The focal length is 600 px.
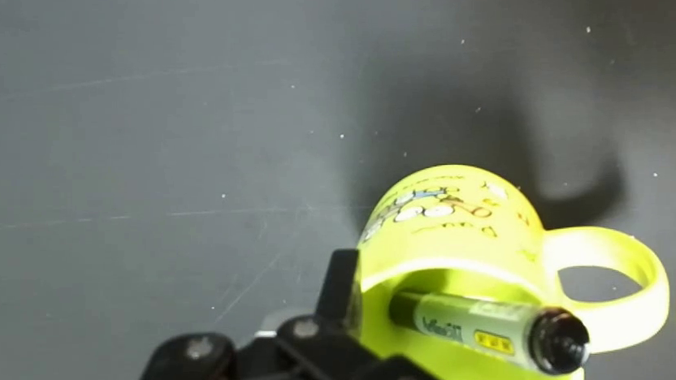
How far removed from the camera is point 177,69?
10.65 inches

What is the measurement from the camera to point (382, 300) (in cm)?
25.6

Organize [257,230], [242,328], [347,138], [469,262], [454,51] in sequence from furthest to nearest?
[242,328], [257,230], [347,138], [454,51], [469,262]

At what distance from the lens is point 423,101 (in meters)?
0.252

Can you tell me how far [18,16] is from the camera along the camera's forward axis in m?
0.277

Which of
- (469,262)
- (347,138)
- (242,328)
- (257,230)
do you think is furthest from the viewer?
(242,328)

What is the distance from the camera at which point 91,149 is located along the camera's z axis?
0.293 meters

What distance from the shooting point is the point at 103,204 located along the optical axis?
0.991ft

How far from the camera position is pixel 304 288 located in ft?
0.973

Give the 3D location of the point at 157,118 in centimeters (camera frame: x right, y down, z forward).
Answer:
(-8.0, -3.2, 28.1)

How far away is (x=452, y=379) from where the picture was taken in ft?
0.796

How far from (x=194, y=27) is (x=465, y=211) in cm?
14.0

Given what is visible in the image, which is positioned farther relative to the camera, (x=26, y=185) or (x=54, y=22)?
(x=26, y=185)

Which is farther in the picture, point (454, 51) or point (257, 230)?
point (257, 230)

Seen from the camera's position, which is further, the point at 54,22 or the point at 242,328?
the point at 242,328

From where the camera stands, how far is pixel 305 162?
273 mm

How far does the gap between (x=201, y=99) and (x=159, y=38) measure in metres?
0.030

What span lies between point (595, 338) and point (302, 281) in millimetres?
149

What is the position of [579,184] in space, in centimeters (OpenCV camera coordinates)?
(10.6, -0.2, 25.0)

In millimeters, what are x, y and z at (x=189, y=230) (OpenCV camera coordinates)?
(-70, 19, 298)

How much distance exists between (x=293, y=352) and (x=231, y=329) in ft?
0.701

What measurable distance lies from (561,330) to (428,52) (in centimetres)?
13.4

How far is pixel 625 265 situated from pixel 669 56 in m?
0.086
